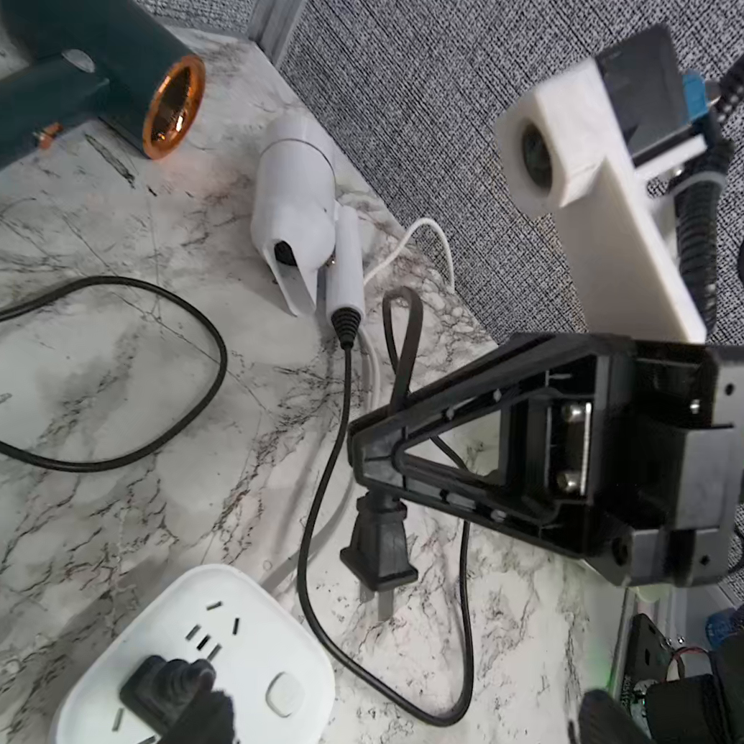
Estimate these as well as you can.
Estimate the straight-line distance from the gripper tips to the copper-nozzled dryer near (52, 96). Give it in cm. Number only.
36.8
Which way and how far, horizontally and vertically, to line the fingers up with the white dryer near (293, 194) (cm)?
left: 7.4, up: 7.9
I need to center on the socket block near (261, 620). Shift left or right?
left
